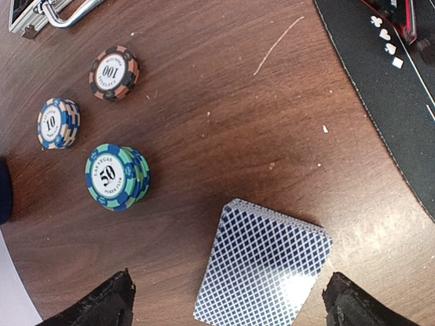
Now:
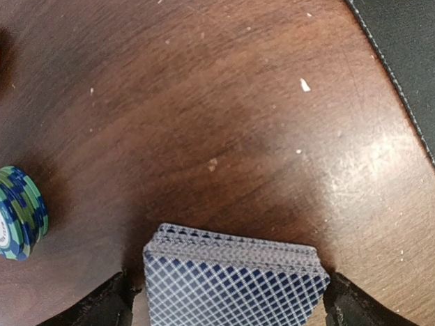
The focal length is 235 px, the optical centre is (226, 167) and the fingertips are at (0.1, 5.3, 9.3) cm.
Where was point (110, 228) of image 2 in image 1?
[196, 199]
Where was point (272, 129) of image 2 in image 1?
[306, 150]
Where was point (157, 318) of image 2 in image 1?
[219, 254]
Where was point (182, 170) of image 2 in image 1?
[254, 167]
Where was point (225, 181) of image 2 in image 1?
[277, 177]
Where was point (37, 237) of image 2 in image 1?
[138, 197]
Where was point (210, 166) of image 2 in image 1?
[270, 166]
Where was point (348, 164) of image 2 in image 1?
[346, 176]
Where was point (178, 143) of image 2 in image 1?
[255, 151]
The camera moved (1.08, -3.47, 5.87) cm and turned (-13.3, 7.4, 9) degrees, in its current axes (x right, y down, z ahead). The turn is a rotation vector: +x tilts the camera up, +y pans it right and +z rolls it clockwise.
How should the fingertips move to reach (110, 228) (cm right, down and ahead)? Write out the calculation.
Match in image 1: (196, 199)
Lens distortion: too large to triangulate
Depth by eye ≈ 8.6 cm
Right of the camera ≈ -4.7 cm
Down from the camera ≈ 2.5 cm
From the fingertips = (right, down, depth) - fingertips = (-4.7, 2.5, 8.6) - (0.1, 5.3, 9.3) = (-4.8, -2.8, -0.7) cm
Would closing now pinch that exact spot? no
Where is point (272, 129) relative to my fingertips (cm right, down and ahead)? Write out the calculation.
Match in image 1: (306, 150)
Lens distortion: small
With the camera's turn undone = (306, 150) rotated by (13.3, -7.4, -9) degrees = (269, 85)
Parallax in y = 85 - 129 = -44 px
Pixels from centre = 85 - 167 = -82 px
Depth = (focal length * move down - pixels from centre * move ahead) / parallax = (235 * (-3.47) - (-82) * 5.87) / (-44) = (-815.45 - (-481.34)) / (-44) = -334.11 / (-44) = 7.6 cm
Right of the camera = (x - centre x) * depth / focal length = (272 - 226) * 7.6 / 235 = 1.5 cm
Down from the camera = (y - centre y) * depth / focal length = (129 - 167) * 7.6 / 235 = -1.2 cm
From the fingertips = (right, down, depth) - fingertips = (1.5, -1.2, 7.6) - (0.1, 5.3, 9.3) = (1.4, -6.5, -1.7) cm
Would closing now pinch that exact spot? no
